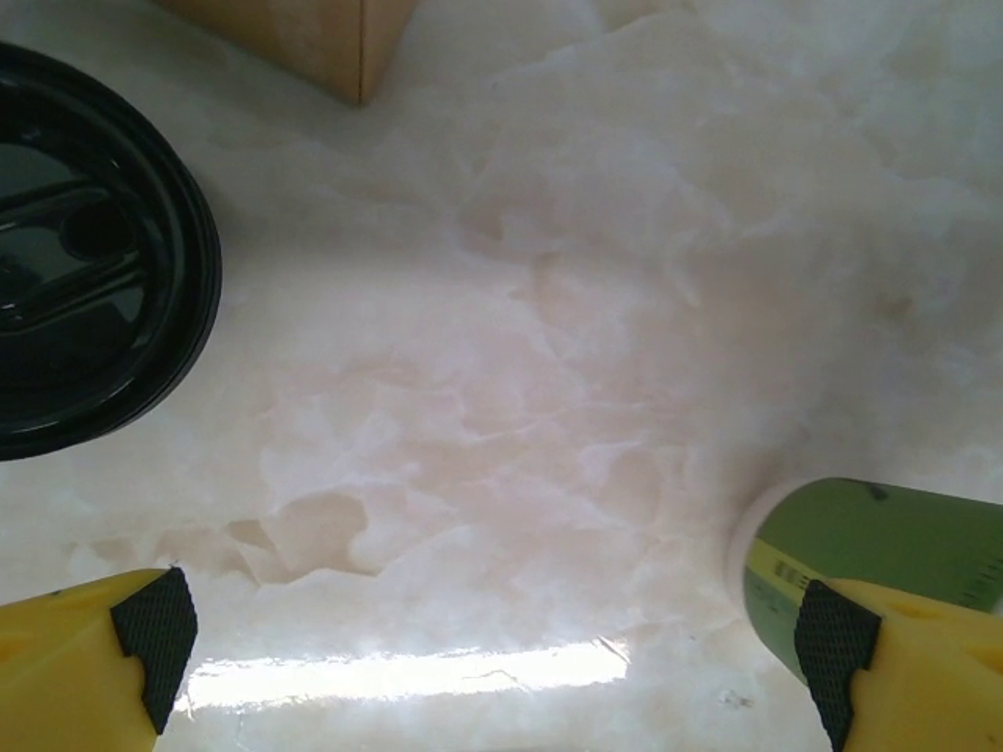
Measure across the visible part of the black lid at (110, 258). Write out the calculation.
True size ≈ 7.7 cm
Opposite edges: (110, 91), (110, 430)
Apparent size = 430 − 91 = 339 px
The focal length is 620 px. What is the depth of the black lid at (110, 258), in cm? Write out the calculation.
Depth = focal length × true size / apparent size = 620 × 7.7 / 339 = 14.1 cm
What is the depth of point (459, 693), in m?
0.199
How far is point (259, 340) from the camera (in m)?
0.178
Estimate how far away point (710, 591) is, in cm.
21.5
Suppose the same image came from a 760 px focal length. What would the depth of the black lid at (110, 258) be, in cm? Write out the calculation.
Depth = focal length × true size / apparent size = 760 × 7.7 / 339 = 17.3 cm
